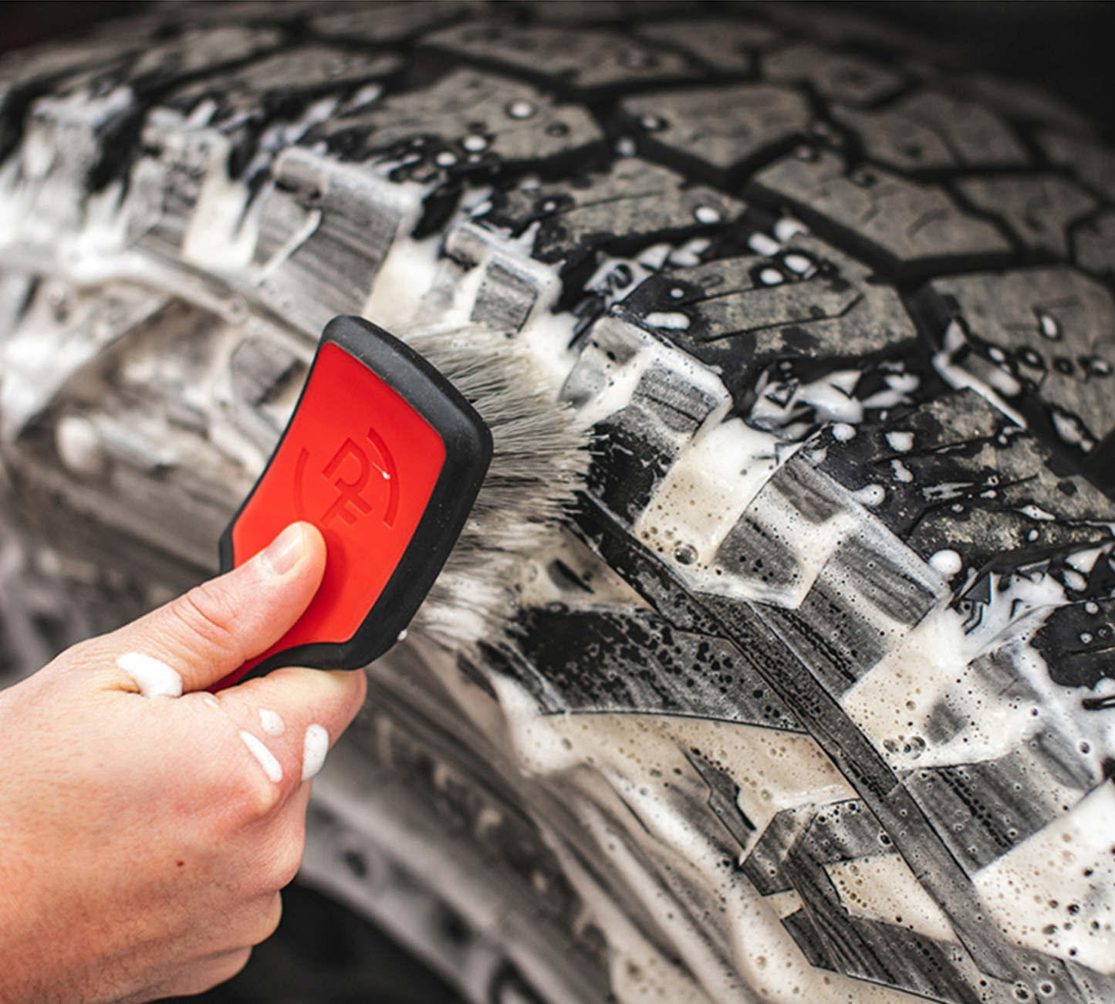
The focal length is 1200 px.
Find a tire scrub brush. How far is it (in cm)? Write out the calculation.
Location: (363, 495)
Edge pixels: (320, 668), (400, 343)
Apparent span = sqrt((400 - 320)^2 + (668 - 343)^2) = 335 px
Real span ≈ 8.5 cm
Depth = focal length * real span / apparent span = 1200 * 8.5 / 335 = 30.4 cm
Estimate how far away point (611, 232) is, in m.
0.34
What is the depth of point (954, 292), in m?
0.35
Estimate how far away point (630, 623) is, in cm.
31.0
